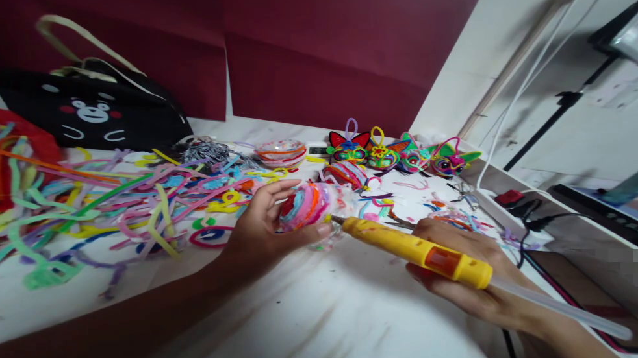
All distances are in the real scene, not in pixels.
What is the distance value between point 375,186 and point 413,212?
0.108 metres

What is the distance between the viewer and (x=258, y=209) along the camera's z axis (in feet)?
0.668

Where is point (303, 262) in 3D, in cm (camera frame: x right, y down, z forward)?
(-1.9, 14.7, 27.0)

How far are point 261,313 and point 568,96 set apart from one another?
0.853 metres

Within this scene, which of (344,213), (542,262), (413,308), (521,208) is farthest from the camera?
(521,208)

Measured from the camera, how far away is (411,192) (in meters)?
0.453

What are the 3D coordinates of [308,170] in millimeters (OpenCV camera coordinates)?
(-23, -28, 511)

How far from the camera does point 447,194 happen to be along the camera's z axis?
0.461 meters

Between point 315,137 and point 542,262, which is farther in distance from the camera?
point 315,137

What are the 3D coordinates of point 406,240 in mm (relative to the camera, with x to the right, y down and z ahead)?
(61, 56, 132)

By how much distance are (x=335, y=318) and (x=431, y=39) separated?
719mm

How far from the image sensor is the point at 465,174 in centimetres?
55.9

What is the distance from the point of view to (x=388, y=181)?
501mm

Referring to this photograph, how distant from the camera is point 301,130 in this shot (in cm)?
58.4

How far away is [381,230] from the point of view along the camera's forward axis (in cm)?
14.6

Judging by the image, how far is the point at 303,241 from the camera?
0.173 metres

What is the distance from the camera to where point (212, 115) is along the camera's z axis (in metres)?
0.550

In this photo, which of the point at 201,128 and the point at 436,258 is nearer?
the point at 436,258

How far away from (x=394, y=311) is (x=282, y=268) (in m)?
0.146

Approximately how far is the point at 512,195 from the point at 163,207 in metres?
0.614

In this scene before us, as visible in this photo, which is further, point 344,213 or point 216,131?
point 216,131

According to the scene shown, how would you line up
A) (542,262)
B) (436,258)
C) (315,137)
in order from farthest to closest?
1. (315,137)
2. (542,262)
3. (436,258)

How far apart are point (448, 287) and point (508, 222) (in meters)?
0.365
